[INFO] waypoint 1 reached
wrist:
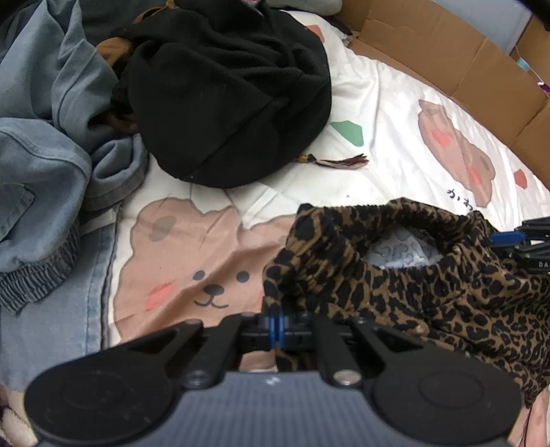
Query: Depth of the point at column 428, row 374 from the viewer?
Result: 54 mm.
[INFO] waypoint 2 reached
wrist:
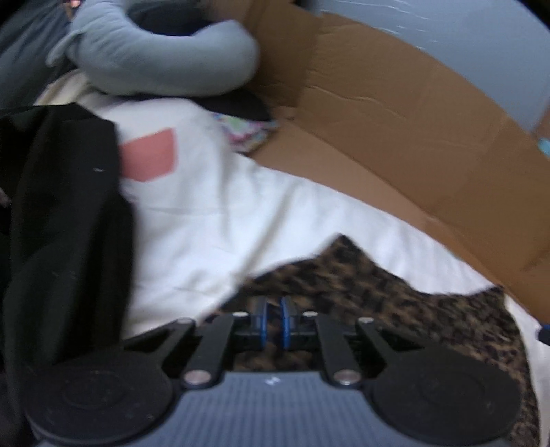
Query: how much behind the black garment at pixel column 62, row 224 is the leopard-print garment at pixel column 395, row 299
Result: 69 mm.
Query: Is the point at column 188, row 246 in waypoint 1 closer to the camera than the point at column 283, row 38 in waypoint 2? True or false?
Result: True.
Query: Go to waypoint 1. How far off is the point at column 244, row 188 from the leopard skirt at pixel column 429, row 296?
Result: 202 mm.
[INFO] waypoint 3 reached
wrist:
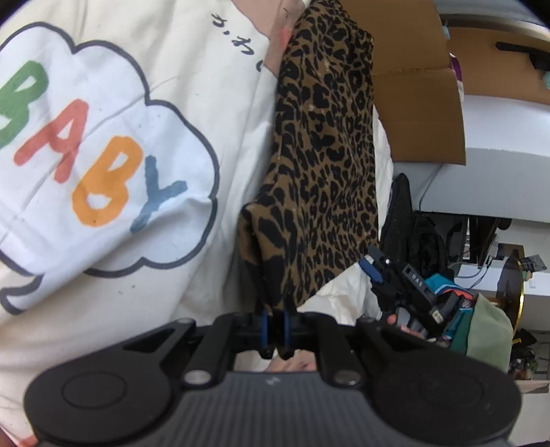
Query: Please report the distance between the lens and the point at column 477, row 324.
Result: 479 mm.
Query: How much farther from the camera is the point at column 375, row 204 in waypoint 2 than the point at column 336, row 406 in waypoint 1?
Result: 286 mm.
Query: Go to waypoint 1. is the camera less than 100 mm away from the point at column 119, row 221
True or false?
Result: False.
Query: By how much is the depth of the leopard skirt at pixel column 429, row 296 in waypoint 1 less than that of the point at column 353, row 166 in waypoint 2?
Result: 181 mm.
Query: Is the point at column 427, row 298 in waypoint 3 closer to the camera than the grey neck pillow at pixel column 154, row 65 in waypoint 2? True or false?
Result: False.
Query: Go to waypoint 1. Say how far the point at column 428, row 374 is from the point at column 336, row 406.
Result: 29 mm.
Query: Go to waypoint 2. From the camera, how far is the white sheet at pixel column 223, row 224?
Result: 233 mm.
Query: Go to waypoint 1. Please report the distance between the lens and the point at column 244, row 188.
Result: 243 mm.
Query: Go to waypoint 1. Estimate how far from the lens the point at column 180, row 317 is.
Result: 192 mm.
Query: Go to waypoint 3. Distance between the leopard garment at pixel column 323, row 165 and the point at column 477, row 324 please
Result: 609 mm.
